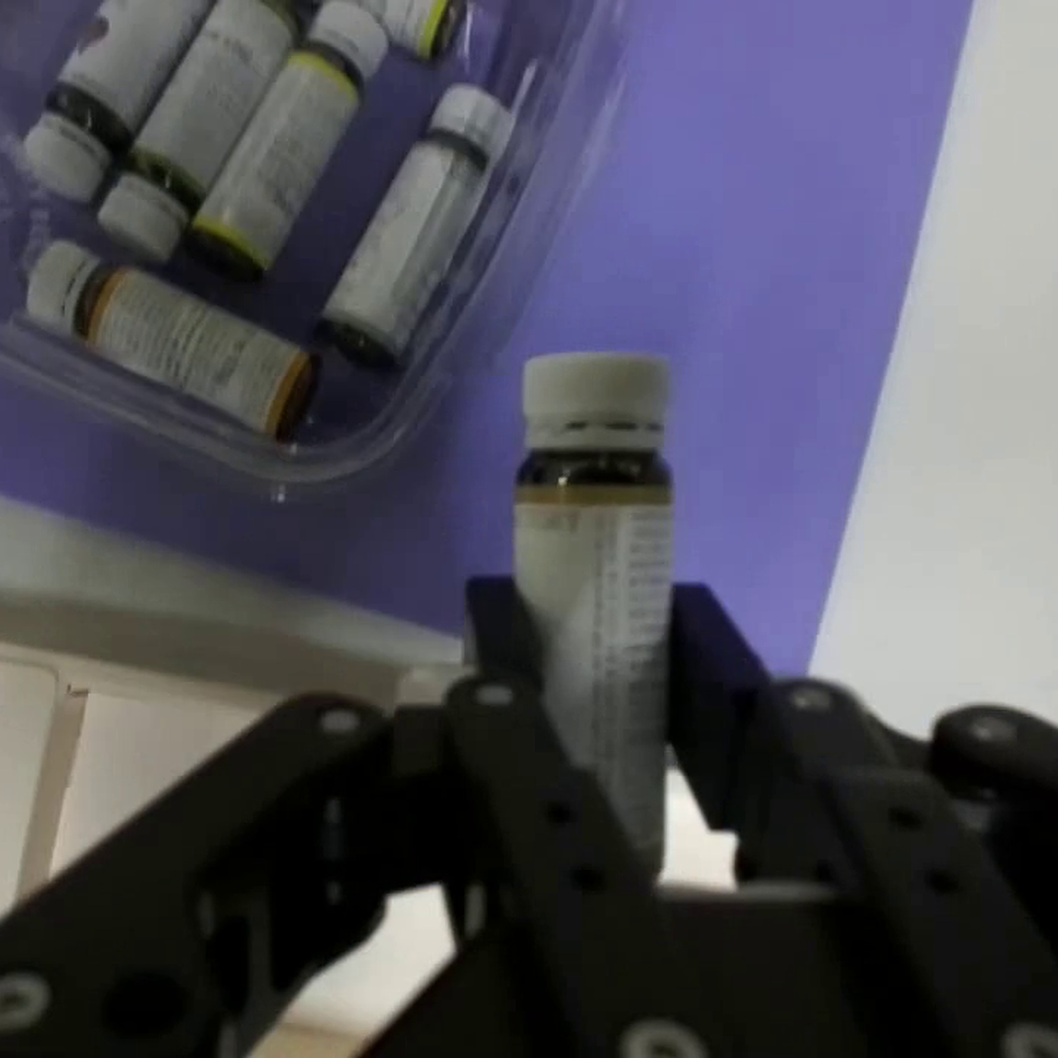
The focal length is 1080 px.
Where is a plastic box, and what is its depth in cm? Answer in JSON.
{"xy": [285, 469], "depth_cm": 30.7}
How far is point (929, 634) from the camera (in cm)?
31.5
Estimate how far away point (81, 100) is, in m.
0.291
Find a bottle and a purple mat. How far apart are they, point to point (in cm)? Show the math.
Bottle: at (595, 581), depth: about 15.6 cm
Purple mat: at (745, 237), depth: about 32.3 cm
Difference in the image plane: about 12.2 cm
Depth difference = 32.3 - 15.6 = 16.7 cm
Straight-line distance = sqrt(difference in the image plane^2 + depth difference^2) = sqrt(12.2^2 + 16.7^2) = 20.7 cm
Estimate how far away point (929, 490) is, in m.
0.320
